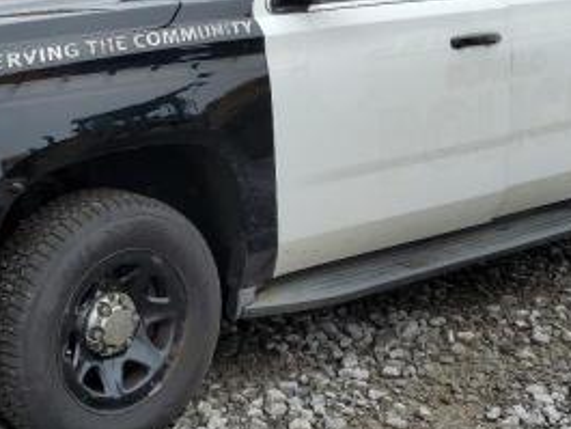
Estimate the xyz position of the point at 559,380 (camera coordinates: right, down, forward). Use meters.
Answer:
(0.98, 0.59, 4.24)

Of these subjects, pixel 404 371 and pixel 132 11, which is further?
pixel 404 371

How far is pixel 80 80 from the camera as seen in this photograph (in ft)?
10.4

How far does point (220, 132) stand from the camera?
348 centimetres

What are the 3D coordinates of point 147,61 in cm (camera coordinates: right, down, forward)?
(-41, -46, 332)

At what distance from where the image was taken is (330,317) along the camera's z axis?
468 cm

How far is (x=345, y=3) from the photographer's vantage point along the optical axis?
12.6 feet

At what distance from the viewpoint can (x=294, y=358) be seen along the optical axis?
14.1 feet

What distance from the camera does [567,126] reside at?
4.73 m

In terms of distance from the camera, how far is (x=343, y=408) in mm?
3919

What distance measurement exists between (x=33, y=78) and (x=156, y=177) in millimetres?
630

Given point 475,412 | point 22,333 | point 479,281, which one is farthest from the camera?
point 479,281

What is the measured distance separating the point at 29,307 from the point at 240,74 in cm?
99

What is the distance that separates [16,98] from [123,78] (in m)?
0.36

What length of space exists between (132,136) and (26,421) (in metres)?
0.87

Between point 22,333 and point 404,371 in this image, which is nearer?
point 22,333

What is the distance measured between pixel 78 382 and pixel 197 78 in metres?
0.98

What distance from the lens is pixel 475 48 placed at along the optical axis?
4240 millimetres

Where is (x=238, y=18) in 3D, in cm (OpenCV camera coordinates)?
(-15, -62, 355)

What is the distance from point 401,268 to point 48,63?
165 centimetres

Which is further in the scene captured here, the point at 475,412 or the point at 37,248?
the point at 475,412

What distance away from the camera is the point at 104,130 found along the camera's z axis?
3209mm

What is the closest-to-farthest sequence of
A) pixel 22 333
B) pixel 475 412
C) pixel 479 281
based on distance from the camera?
1. pixel 22 333
2. pixel 475 412
3. pixel 479 281
